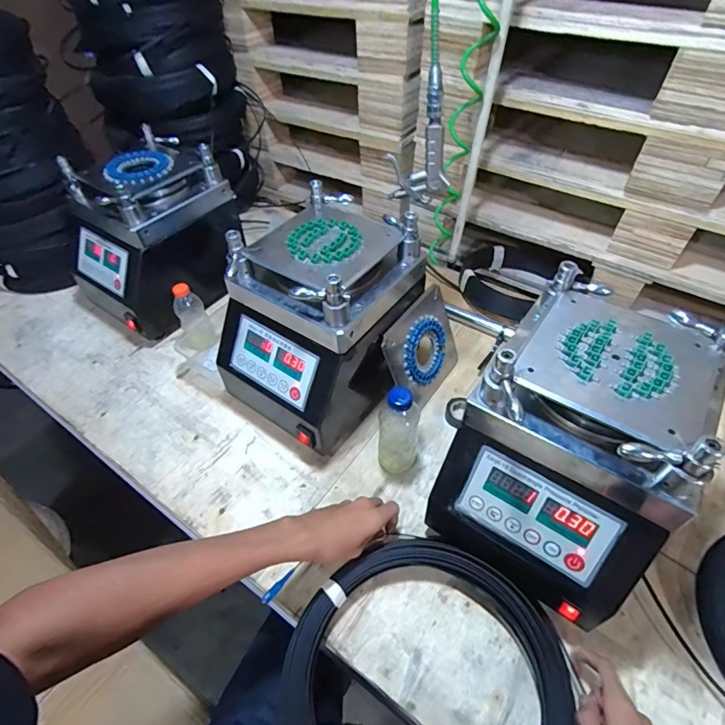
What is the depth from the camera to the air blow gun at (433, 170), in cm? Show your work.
Edge pixels: (432, 62), (442, 195)
Actual size across the view ≈ 19.0 cm
Size in pixels = √((442 - 432)² + (195 - 62)²) = 133 px
Focal length ≈ 430 px
Depth = focal length × actual size / size in pixels = 430 × 19.0 / 133 = 61.4 cm
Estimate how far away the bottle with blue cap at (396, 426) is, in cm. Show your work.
Edge pixels: (400, 385), (397, 476)
Actual size across the view ≈ 13.2 cm
Size in pixels = √((400 - 397)² + (476 - 385)²) = 91 px
Depth = focal length × actual size / size in pixels = 430 × 13.2 / 91 = 62.4 cm
